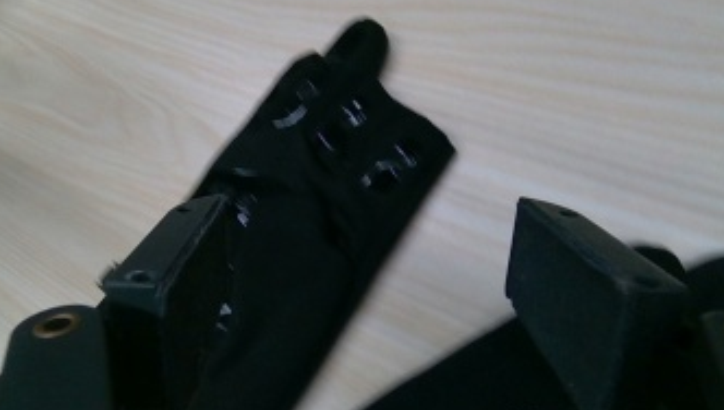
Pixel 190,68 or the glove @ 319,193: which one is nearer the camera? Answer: glove @ 319,193
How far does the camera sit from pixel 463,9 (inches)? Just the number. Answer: 9.6
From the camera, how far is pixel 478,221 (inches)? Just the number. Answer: 7.9
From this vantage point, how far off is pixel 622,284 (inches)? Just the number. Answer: 2.8
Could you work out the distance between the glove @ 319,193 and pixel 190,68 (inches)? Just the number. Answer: 4.8
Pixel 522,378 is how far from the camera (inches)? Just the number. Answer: 6.4
